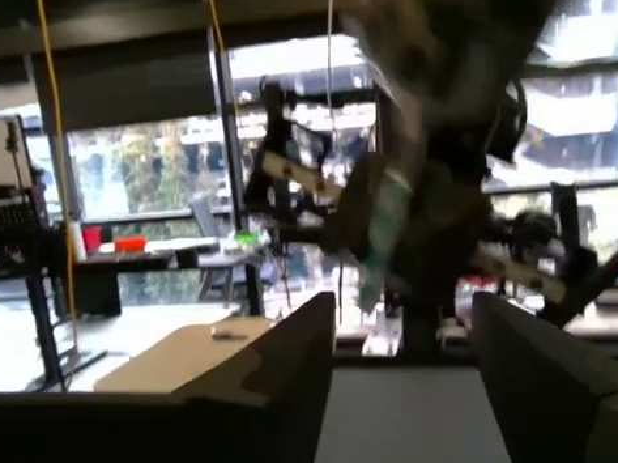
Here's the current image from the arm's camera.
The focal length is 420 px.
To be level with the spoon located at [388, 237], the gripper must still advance 3.3 inches.
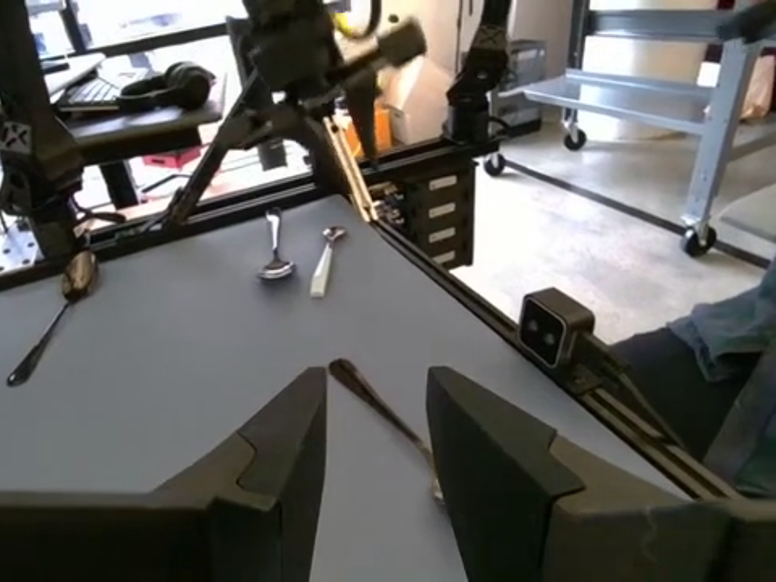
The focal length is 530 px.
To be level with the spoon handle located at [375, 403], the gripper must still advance 9.6 inches.
